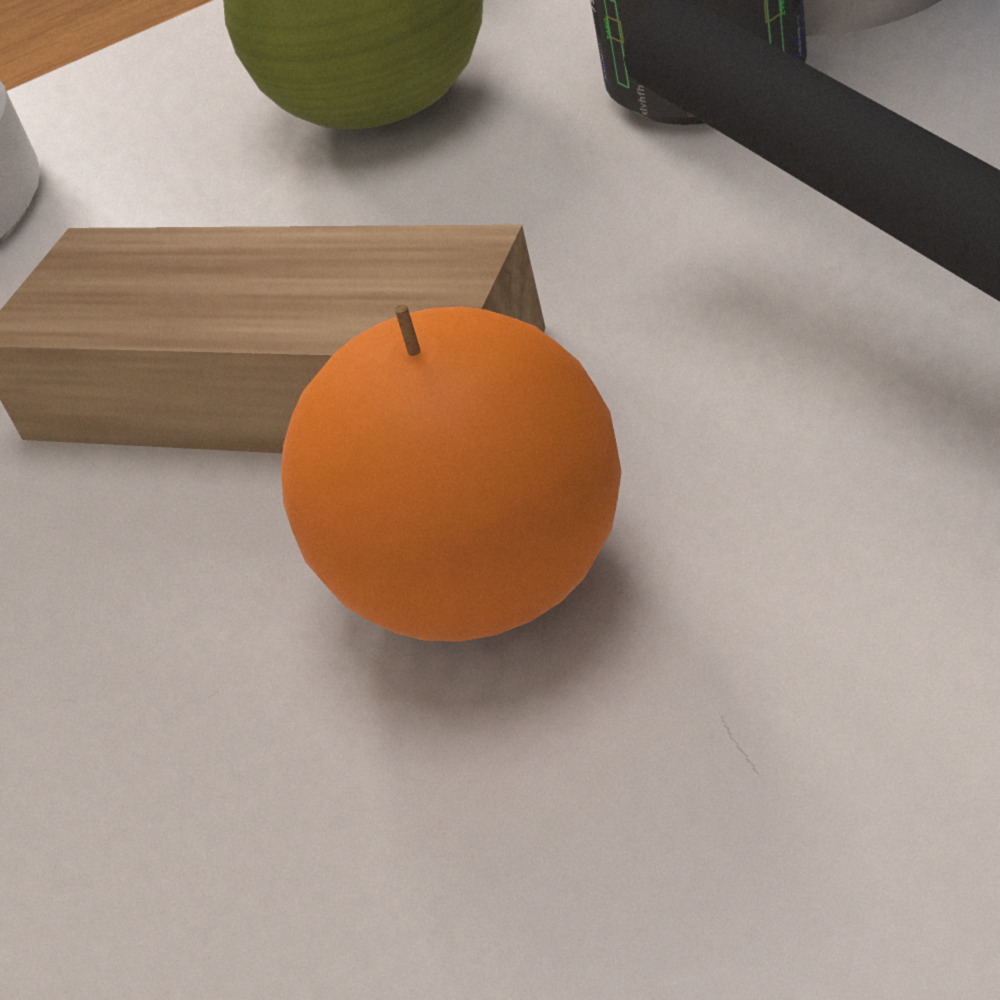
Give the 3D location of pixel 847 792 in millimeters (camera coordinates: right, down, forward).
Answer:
(62, 52, 267)

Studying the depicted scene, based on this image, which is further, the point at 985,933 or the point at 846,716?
the point at 846,716

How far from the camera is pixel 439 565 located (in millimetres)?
275

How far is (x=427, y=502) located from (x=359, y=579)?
0.023 m

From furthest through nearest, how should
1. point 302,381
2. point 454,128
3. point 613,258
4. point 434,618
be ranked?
point 454,128, point 613,258, point 302,381, point 434,618

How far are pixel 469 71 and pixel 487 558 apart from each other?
10.82 inches

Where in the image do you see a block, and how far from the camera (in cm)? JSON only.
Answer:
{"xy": [225, 322], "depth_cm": 36.1}

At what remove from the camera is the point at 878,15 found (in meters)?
0.465

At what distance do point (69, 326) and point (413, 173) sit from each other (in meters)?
0.131

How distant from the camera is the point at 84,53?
92.17 inches

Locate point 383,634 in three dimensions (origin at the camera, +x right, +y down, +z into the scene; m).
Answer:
(-0.025, 0.029, 0.319)

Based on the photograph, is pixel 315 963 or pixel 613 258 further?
pixel 613 258

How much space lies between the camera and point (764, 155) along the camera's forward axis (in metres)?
0.328

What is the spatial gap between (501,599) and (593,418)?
0.128 ft

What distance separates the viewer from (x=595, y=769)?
28.2 cm

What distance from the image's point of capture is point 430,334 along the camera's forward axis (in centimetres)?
28.6

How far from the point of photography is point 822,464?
330 mm

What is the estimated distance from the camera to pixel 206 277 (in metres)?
0.378
